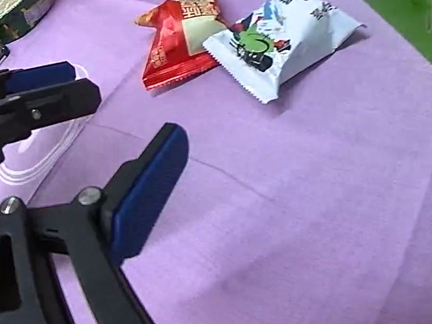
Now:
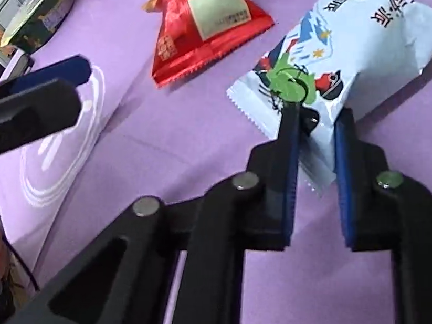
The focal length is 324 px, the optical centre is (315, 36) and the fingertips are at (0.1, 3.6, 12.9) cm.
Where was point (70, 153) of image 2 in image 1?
[50, 140]
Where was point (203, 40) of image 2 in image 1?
[189, 56]
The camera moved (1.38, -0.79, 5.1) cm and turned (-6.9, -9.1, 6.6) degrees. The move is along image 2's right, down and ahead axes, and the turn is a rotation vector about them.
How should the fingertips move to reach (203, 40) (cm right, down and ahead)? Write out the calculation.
In image 1: (189, 56)
Lens distortion: small
Corrected for the turn = (189, 56) rotated by (6.9, 9.1, -6.6) degrees = (246, 28)
Shift in x = 246 - 203 = 43 px
Pixels from centre = 246 - 315 = -69 px
Depth = (focal length * move right - pixels from centre * move ahead) / shift = (324 * 1.38 - (-69) * 5.1) / 43 = (447.12 - (-351.9)) / 43 = 799.02 / 43 = 18.6 cm
Right of the camera ≈ -6.7 cm
Down from the camera ≈ 0.2 cm
From the fingertips = (right, down, depth) - fingertips = (-6.7, 0.2, 18.6) - (0.1, 3.6, 12.9) = (-6.8, -3.4, 5.7) cm
Between the fingers? no
